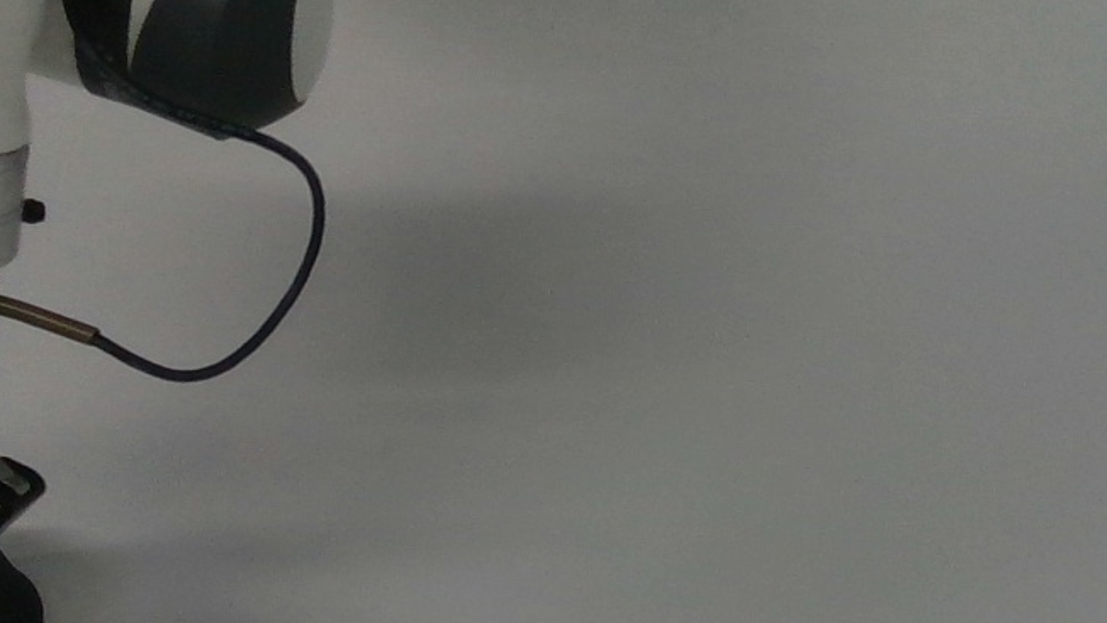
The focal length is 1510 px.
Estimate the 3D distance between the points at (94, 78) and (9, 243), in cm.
8.2
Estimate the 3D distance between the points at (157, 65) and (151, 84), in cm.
1.1
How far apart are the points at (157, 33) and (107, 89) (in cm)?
4.9
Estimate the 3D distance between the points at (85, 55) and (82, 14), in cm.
1.8
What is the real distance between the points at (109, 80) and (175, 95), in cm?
2.9
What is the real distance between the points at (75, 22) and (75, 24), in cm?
0.1
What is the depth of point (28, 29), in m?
0.53
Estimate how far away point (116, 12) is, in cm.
57.4
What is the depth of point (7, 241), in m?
0.57
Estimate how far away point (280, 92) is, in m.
0.61
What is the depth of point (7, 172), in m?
0.55
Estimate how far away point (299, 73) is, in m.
0.61
